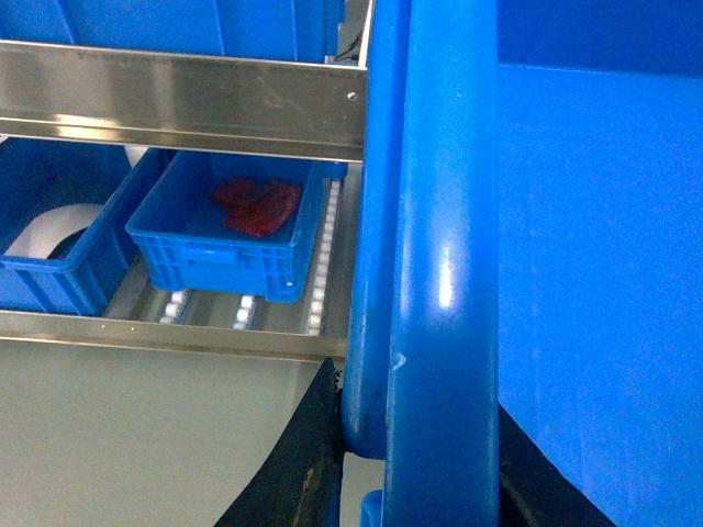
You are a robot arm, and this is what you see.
In terms of distance to the camera, which is greater: the spot at pixel column 380, row 121 or the spot at pixel column 633, row 404?
A) the spot at pixel column 633, row 404
B) the spot at pixel column 380, row 121
A) the spot at pixel column 633, row 404
Guess how far the spot at pixel column 375, row 78 is from the lens.
A) 0.09 m
B) 0.15 m
C) 0.03 m
D) 0.05 m
A) 0.09 m
What depth does the camera see the spot at pixel column 564, row 492 at?
A) 0.06 m
B) 0.02 m
C) 0.03 m
D) 0.01 m
A) 0.06 m
What's the distance to the spot at pixel column 668, row 333 from the camera position?
A) 0.47 m
B) 0.11 m
C) 0.23 m
D) 0.05 m
C) 0.23 m
How much is the distance from the spot at pixel column 633, row 404 to the spot at pixel column 380, row 121?
A) 0.20 m
B) 0.13 m
A) 0.20 m
How far away from the viewer does the spot at pixel column 287, row 124 sit?
A) 0.22 m
B) 0.44 m
B) 0.44 m
